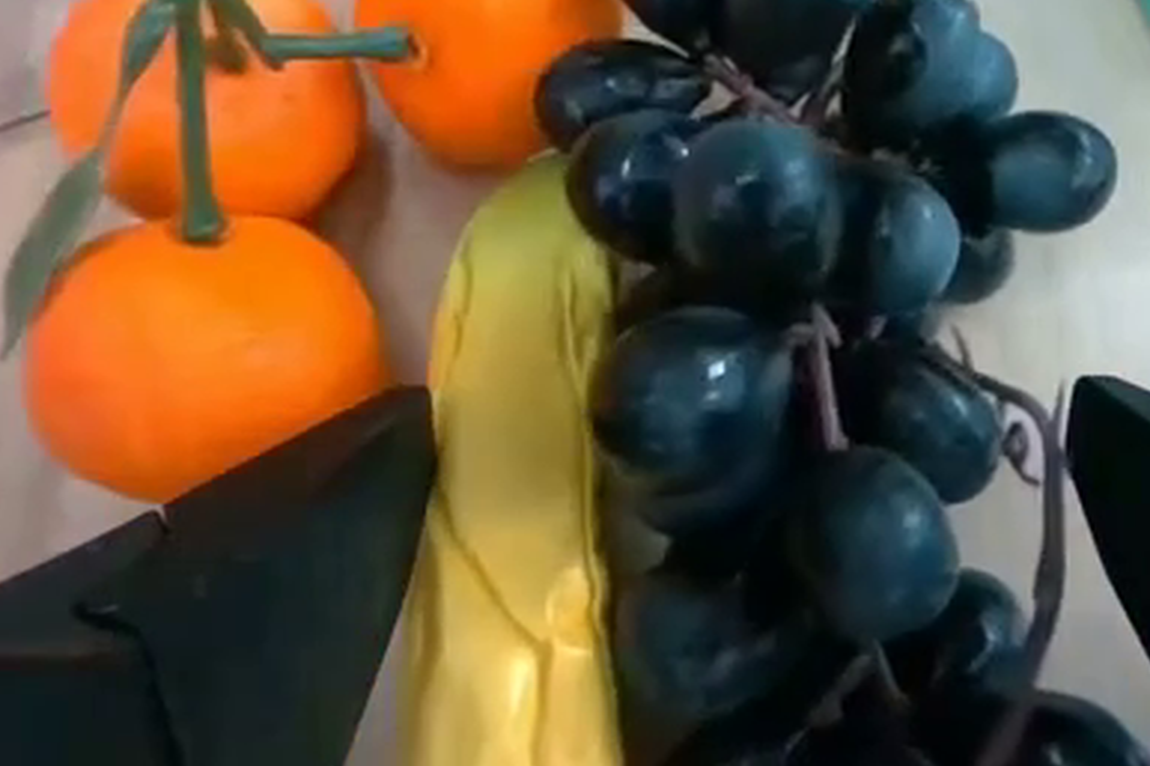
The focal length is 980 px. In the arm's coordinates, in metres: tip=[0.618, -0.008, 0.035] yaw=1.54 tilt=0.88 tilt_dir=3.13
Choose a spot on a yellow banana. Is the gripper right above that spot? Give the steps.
Yellow banana: pixel (516, 484)
Spot straight below the gripper: (777, 436)
Gap right in the picture ≈ -0.027 m
Gap up in the picture ≈ -0.007 m
Picture right, in the arm's axes = (cos(yaw), sin(yaw)) = (cos(1.54), sin(1.54)) = (0.031, 1.000)
Picture up, in the arm's axes = (-sin(yaw), cos(yaw)) = (-1.000, 0.031)
Move = gap right × picture right + gap up × picture up = -0.027 × (0.031, 1.000) + (-0.007) × (-1.000, 0.031) = (0.006, -0.027) m
Goal = tip + move = (0.618, -0.008) + (0.006, -0.027) = (0.624, -0.035) m
Distance to move = √(0.006² + (-0.027)²) = 0.028 m
Lined up (within 0.02 m)? 0.028 ≥ 0.02, so no
